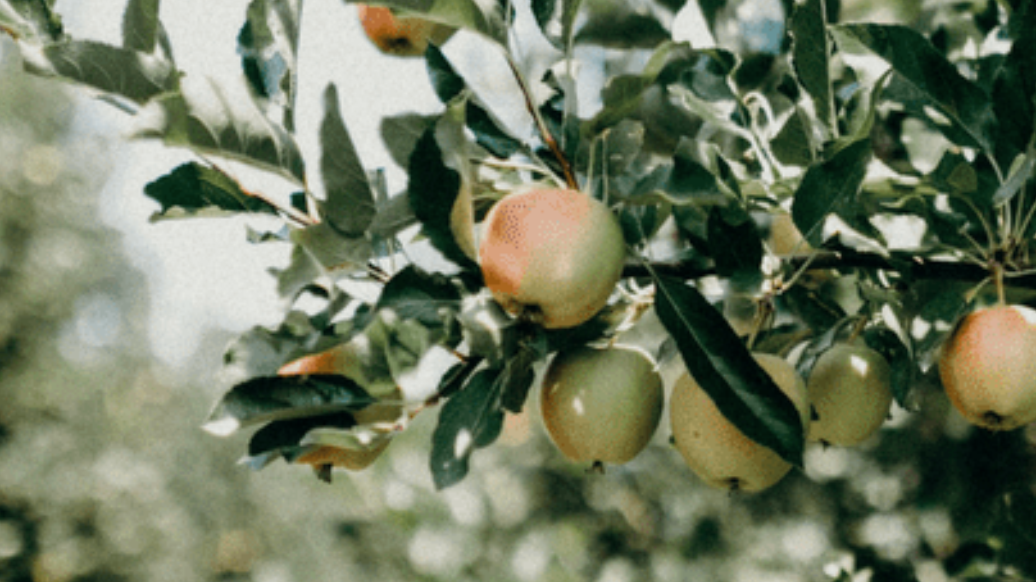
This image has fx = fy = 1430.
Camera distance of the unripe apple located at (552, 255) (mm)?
Around 526 millimetres

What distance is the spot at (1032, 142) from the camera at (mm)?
Around 571 millimetres

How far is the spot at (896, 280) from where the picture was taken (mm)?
Around 612 millimetres

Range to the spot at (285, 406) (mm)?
Around 576 millimetres

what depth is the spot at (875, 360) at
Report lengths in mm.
Around 629 millimetres

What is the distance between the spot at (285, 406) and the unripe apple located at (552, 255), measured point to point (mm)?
Around 133 millimetres

